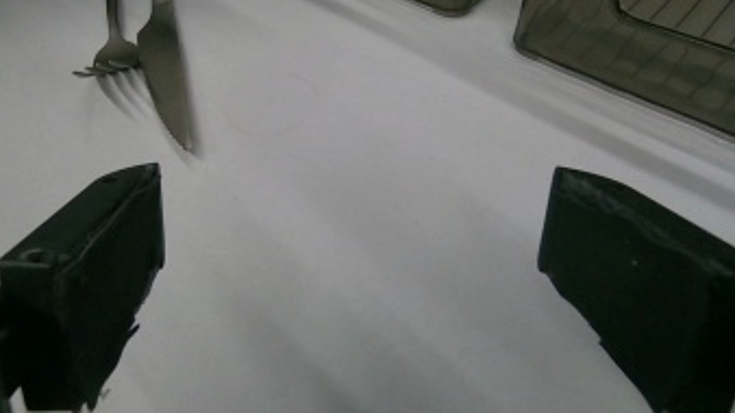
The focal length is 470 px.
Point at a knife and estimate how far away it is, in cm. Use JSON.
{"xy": [159, 38], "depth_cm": 23.9}
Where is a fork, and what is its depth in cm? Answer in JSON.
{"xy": [116, 57], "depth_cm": 23.3}
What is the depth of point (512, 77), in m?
0.197
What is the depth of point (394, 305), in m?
0.139
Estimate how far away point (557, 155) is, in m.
0.168
